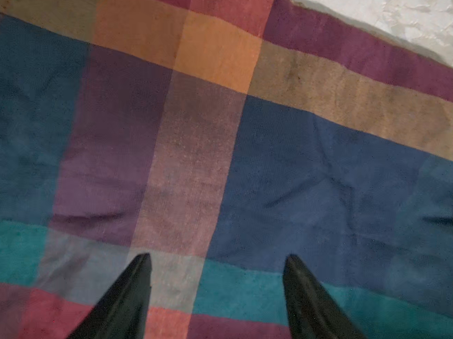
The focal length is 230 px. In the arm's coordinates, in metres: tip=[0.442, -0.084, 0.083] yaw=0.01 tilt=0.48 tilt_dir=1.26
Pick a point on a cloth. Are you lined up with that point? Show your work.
Cloth: pixel (170, 115)
Where the gripper would land: (198, 213)
Offset right in the image ≈ -0.018 m
Offset up in the image ≈ 0.062 m
Image right, in the arm's axes = (cos(yaw), sin(yaw)) = (cos(0.01), sin(0.01)) = (1.000, 0.010)
Image up, in the arm's axes = (-sin(yaw), cos(yaw)) = (-0.010, 1.000)
Move = offset right × image right + offset up × image up = -0.018 × (1.000, 0.010) + 0.062 × (-0.010, 1.000) = (-0.019, 0.062) m
Target = tip + move = (0.442, -0.084) + (-0.019, 0.062) = (0.423, -0.022) m
Distance to move = √((-0.019)² + 0.062²) = 0.065 m
Lined up (within 0.02 m)? 0.065 ≥ 0.02, so no
